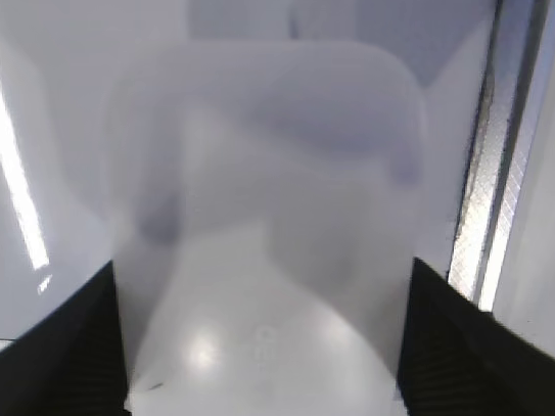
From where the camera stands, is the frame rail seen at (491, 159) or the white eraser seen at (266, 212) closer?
the white eraser

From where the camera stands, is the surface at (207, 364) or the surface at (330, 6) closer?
the surface at (207, 364)

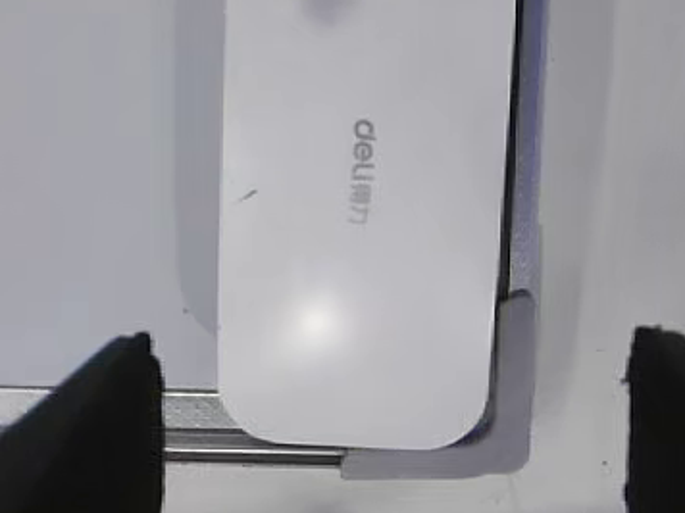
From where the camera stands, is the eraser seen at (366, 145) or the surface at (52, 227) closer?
the eraser seen at (366, 145)

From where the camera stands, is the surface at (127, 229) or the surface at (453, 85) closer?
the surface at (453, 85)

